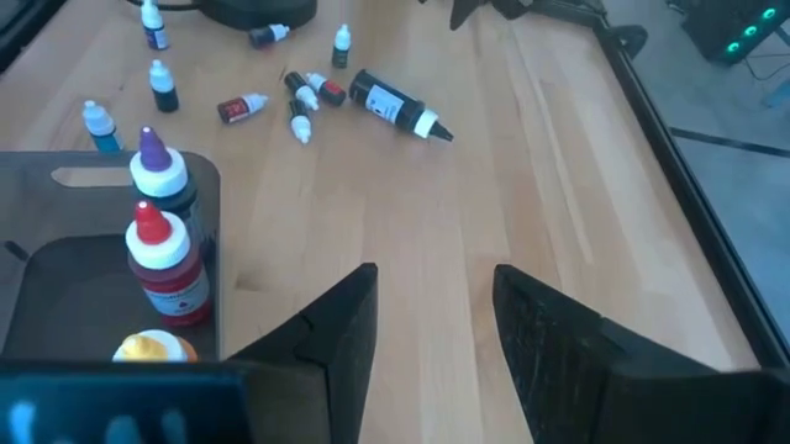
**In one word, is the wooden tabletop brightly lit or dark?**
Bright

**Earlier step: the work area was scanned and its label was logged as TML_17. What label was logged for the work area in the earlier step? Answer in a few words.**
The label was TML_17.

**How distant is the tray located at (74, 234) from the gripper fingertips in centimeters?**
29.9

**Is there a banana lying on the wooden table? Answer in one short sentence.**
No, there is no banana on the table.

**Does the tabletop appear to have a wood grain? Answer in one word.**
Yes

